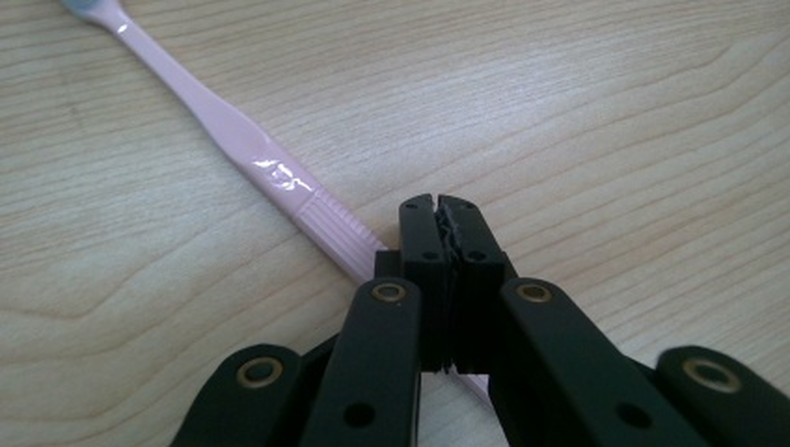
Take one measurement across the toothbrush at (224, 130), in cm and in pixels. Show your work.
Actual size: about 1.0 cm
Endpoints: (215, 140), (240, 113)
Size in the image = sqrt((240 - 215)^2 + (140 - 113)^2) = 37 px
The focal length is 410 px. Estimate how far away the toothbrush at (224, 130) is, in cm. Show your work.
Distance = focal length * actual size / size in the image = 410 * 1.0 / 37 = 11.1 cm
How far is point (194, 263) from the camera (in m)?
0.11
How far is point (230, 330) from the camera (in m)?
0.11
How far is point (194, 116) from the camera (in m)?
0.11
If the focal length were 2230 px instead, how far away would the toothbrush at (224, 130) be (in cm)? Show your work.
Distance = focal length * actual size / size in the image = 2230 * 1.0 / 37 = 60.3 cm
